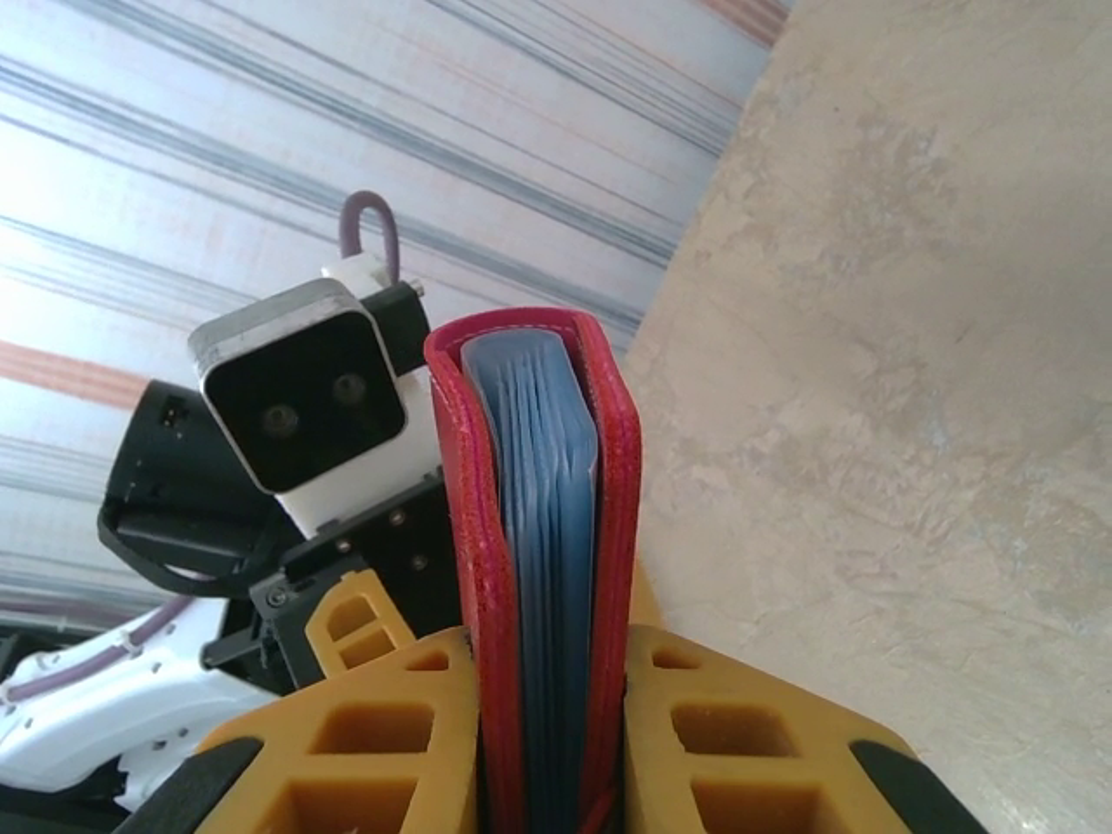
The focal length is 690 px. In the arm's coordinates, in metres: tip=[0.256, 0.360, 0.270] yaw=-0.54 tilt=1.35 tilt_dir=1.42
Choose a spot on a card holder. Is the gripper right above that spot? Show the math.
Card holder: at (530, 522)
Spot straight below the gripper: right of the image
Error right in the image ~ 0.031 m (as if seen from straight overhead; perspective puts the point's pixel left of the landing spot)
Error up in the image ~ 0.001 m
Image right, in the arm's axes = (cos(yaw), sin(yaw)) = (cos(-0.54), sin(-0.54)) = (0.858, -0.514)
Image up, in the arm's axes = (-sin(yaw), cos(yaw)) = (0.514, 0.858)
Move = error right * image right + error up * image up = 0.031 * (0.858, -0.514) + 0.001 * (0.514, 0.858) = (0.027, -0.015) m
New position = tip + move = (0.256, 0.360) + (0.027, -0.015) = (0.283, 0.345) m
Distance to move = sqrt(0.027**2 + (-0.015)**2) = 0.031 m
Lined up (within 0.02 m)? 0.031 >= 0.02, so no
